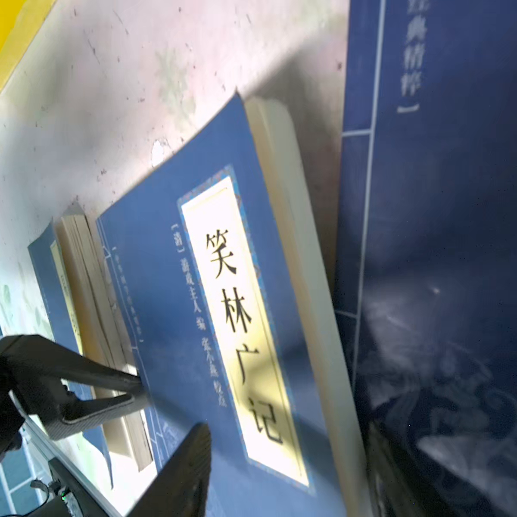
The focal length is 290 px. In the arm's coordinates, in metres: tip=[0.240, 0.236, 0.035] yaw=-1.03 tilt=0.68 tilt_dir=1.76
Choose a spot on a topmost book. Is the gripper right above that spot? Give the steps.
Topmost book: pixel (220, 322)
Where the gripper would land: (281, 433)
Offset right in the image ≈ -0.026 m
Offset up in the image ≈ 0.031 m
Image right, in the arm's axes = (cos(yaw), sin(yaw)) = (cos(-1.03), sin(-1.03)) = (0.515, -0.857)
Image up, in the arm's axes = (-sin(yaw), cos(yaw)) = (0.857, 0.515)
Move = offset right × image right + offset up × image up = -0.026 × (0.515, -0.857) + 0.031 × (0.857, 0.515) = (0.013, 0.038) m
Target = tip + move = (0.240, 0.236) + (0.013, 0.038) = (0.253, 0.274) m
Distance to move = √(0.013² + 0.038²) = 0.040 m
Lined up (within 0.02 m)? 0.040 ≥ 0.02, so no
